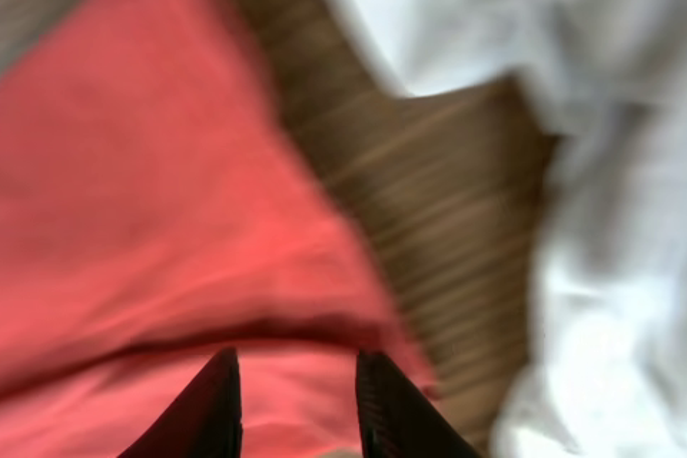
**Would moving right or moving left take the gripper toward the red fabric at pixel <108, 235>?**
left

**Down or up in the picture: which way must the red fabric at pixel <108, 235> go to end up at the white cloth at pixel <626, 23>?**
up

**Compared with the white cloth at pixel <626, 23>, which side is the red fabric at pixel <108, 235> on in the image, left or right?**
left

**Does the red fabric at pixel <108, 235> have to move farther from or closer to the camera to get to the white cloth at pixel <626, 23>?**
closer

